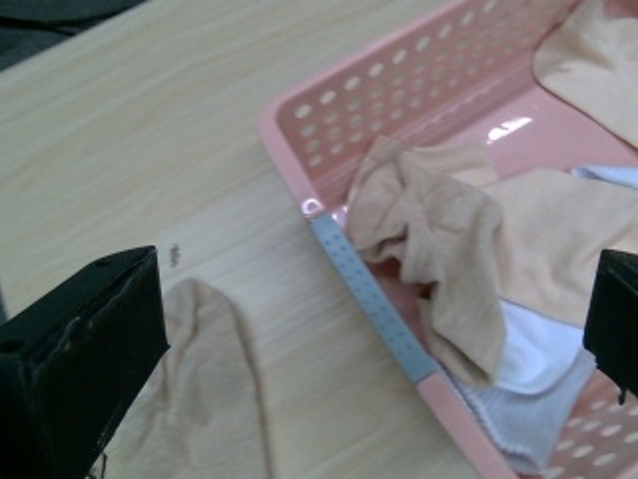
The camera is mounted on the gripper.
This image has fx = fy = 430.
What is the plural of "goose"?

Geese

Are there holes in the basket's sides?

Yes, many small ones.

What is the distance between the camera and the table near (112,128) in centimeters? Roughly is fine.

32 centimetres

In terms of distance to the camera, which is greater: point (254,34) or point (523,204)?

Point (254,34)

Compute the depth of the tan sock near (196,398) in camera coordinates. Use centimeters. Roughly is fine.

25 centimetres

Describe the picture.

A gripper's dark fingers are over a pale wooden surface with a pink basket holding beige and white cloth items that look like socks, and another beige one lies outside it.

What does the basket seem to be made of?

Plastic

